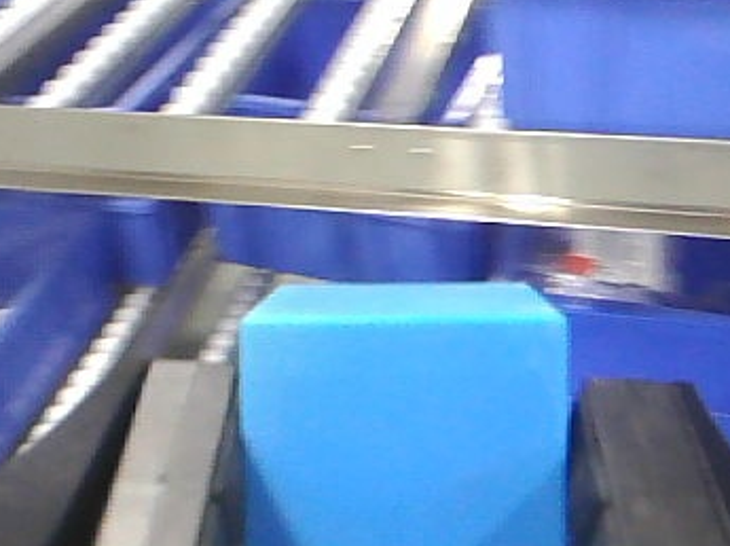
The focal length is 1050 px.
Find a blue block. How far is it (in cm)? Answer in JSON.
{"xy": [403, 407], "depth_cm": 11.2}
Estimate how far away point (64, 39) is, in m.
1.30
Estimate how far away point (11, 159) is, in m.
1.01
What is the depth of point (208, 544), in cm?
9.4
